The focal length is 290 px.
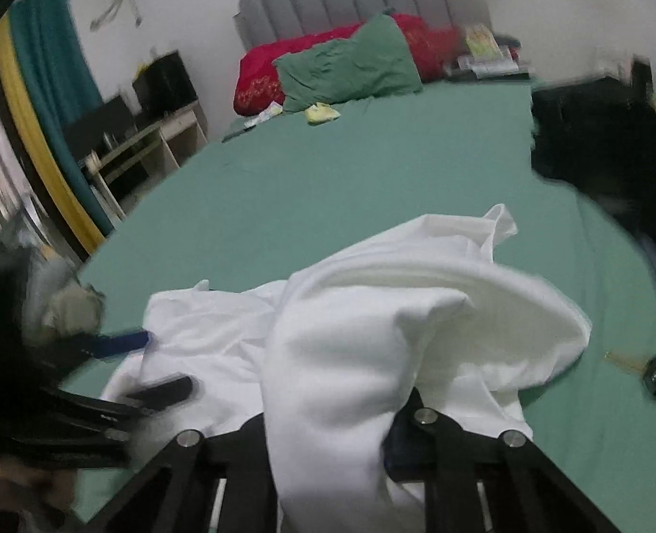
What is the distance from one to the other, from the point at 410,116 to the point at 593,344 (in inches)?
25.77

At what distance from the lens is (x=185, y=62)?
5.115ft

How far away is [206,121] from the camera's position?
74.49 inches

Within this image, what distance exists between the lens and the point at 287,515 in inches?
2.14

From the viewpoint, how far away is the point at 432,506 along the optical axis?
43 mm

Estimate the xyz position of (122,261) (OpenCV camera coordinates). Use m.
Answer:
(-0.491, -0.018, 0.578)

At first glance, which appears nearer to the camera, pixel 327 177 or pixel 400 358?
pixel 400 358

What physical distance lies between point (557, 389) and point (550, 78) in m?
2.007

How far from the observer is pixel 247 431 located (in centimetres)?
7.4

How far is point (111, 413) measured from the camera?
11.7cm

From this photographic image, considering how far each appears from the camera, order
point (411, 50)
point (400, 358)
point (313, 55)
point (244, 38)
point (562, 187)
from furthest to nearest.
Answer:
1. point (244, 38)
2. point (313, 55)
3. point (411, 50)
4. point (562, 187)
5. point (400, 358)

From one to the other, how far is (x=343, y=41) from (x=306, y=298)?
48.23 inches

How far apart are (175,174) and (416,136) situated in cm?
88.8

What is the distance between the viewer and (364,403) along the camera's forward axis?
0.073m

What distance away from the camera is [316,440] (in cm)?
6.5

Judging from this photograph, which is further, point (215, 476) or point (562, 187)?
point (562, 187)

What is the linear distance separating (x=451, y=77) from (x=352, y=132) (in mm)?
612

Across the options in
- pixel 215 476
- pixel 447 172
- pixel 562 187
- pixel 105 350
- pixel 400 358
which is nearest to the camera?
pixel 215 476

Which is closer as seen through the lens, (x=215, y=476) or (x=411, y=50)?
(x=215, y=476)

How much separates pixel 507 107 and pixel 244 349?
0.788 meters

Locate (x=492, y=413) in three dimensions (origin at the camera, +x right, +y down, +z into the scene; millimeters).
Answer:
(79, 71, 114)

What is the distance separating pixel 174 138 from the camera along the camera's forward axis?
5.768 feet

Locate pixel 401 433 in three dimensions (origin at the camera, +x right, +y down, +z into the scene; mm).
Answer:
(20, 46, 71)
